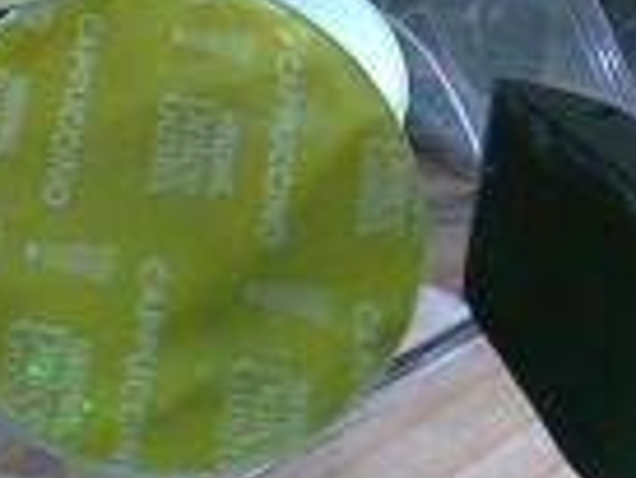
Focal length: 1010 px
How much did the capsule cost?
Can't tell from the photo.
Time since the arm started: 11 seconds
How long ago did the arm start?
The arm started 11 seconds ago.
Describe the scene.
A round, yellow-green lid with pale printed text fills much of the left side, close to the camera. A dark, angular shape juts in from the right. Behind them are some clear, shiny material and a light wood-look surface.
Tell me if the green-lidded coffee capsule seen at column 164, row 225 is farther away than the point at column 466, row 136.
no
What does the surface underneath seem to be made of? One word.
Wood
